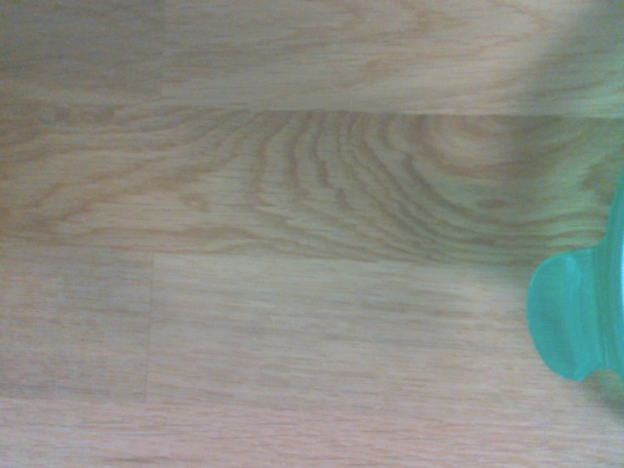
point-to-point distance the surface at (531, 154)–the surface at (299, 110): 3.1 inches.
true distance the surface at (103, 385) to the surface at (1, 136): 3.6 inches.
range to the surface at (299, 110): 7.9 inches.
